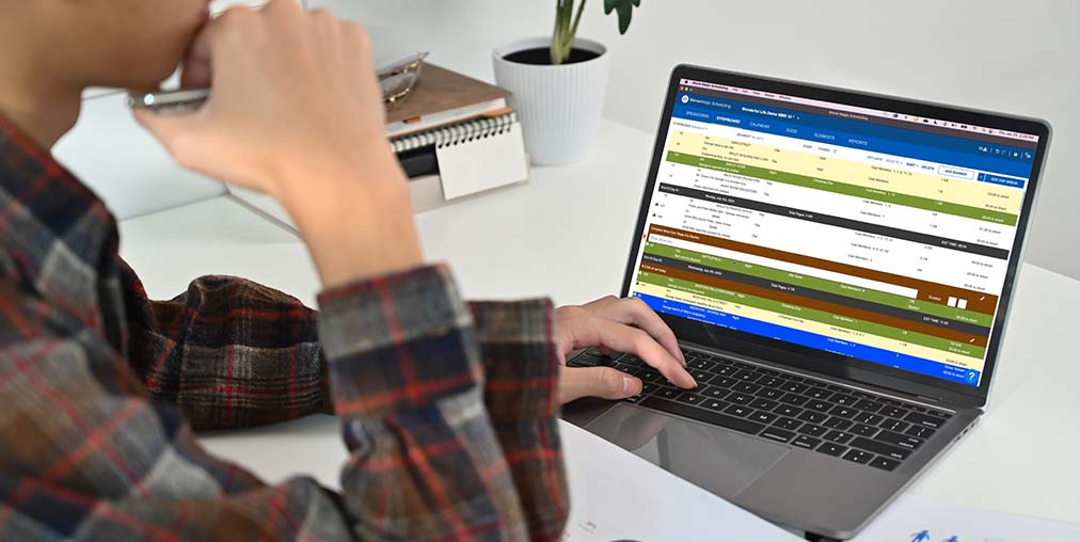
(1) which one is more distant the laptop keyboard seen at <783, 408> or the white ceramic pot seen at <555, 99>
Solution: The white ceramic pot
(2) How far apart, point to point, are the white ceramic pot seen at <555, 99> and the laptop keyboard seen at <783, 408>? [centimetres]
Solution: 59.7 centimetres
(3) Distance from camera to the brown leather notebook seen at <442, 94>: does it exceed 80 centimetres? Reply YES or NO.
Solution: YES
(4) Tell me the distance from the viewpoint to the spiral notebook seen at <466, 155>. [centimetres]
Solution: 163.1 centimetres
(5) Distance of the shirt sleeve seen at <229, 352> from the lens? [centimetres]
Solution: 115.7 centimetres
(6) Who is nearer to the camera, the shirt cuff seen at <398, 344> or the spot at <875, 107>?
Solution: The shirt cuff seen at <398, 344>
